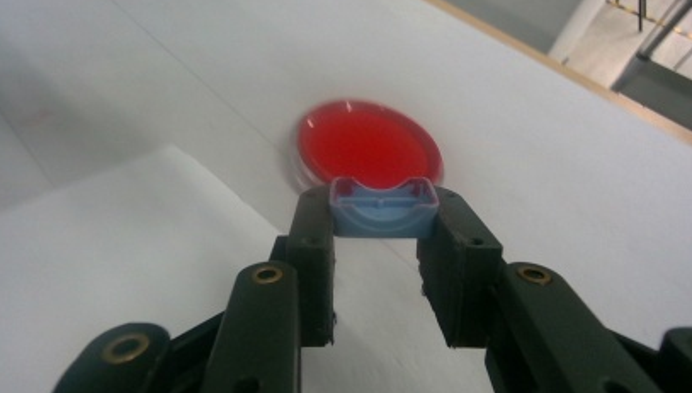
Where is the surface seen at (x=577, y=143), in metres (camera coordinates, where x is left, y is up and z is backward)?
(-0.168, 0.038, -0.267)

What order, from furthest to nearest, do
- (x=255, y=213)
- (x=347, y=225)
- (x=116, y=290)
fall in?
(x=255, y=213) > (x=116, y=290) > (x=347, y=225)

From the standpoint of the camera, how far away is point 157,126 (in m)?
0.182

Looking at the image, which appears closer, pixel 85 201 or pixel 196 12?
pixel 85 201

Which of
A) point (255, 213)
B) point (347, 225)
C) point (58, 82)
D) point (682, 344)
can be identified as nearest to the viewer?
point (682, 344)

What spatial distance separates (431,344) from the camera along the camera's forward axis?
13.9 centimetres

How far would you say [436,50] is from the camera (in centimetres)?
32.1

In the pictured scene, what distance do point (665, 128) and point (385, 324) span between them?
39.5cm

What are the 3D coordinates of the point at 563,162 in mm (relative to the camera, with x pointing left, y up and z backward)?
(-146, 23, -247)

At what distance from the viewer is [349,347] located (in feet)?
0.430

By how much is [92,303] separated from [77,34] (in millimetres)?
178

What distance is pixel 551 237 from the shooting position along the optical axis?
0.195m

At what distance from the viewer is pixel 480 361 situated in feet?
0.456

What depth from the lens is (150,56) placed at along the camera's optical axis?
21.8 centimetres

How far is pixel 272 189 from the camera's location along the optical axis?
0.172 m

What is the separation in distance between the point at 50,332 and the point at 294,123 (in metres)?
0.141

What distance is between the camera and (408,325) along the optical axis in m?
0.142

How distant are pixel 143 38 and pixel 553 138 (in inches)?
11.17

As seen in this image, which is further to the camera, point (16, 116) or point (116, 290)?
point (16, 116)

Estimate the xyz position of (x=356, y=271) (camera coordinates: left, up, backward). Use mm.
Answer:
(-4, -31, -153)

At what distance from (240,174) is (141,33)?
137mm

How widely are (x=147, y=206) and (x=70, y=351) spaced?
0.058 m

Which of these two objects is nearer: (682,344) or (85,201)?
(682,344)
